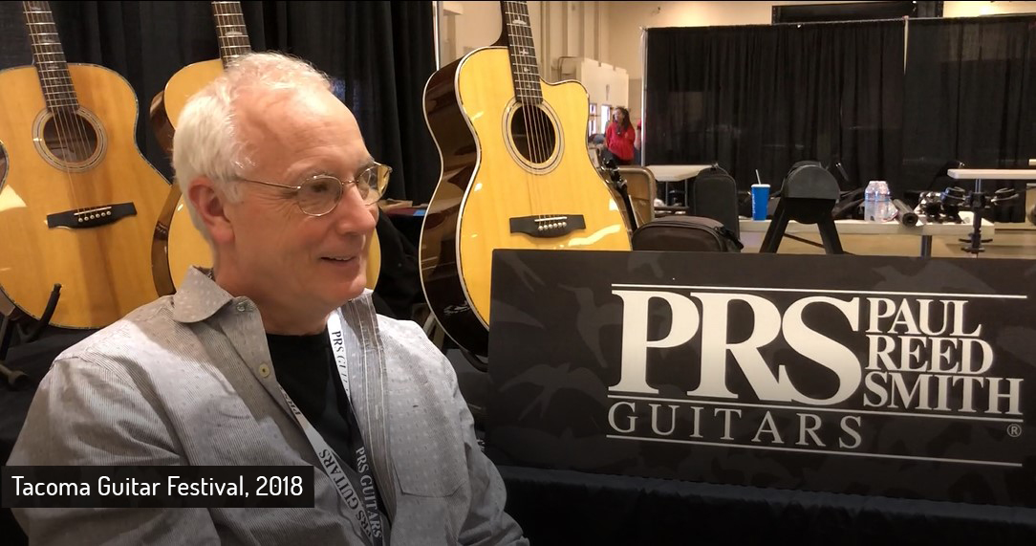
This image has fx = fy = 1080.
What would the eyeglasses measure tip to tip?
about 0.15 m
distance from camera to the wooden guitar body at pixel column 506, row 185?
about 1.67 m
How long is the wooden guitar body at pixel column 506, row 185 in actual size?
about 0.47 m
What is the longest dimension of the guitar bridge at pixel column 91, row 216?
about 0.15 m
